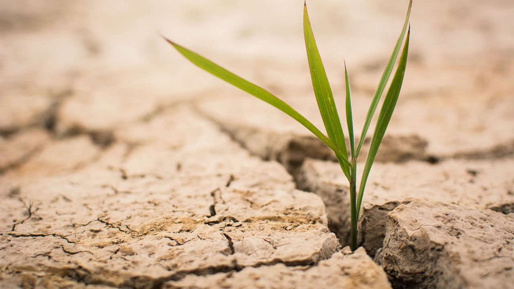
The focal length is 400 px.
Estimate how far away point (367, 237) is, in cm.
18.0
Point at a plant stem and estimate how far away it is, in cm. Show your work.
Pixel: (353, 206)
Opposite edges: (353, 159), (353, 250)
Apparent span = 250 - 159 = 91 px
Actual span ~ 3.8 cm
Depth = focal length * actual span / apparent span = 400 * 3.8 / 91 = 16.7 cm
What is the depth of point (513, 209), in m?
0.182
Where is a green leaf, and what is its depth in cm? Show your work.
Pixel: (253, 92)
Opposite edges: (163, 36), (346, 153)
Apparent span = sqrt((346 - 163)**2 + (153 - 36)**2) = 217 px
Actual span ~ 8.1 cm
Depth = focal length * actual span / apparent span = 400 * 8.1 / 217 = 14.9 cm
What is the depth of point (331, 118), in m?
0.158
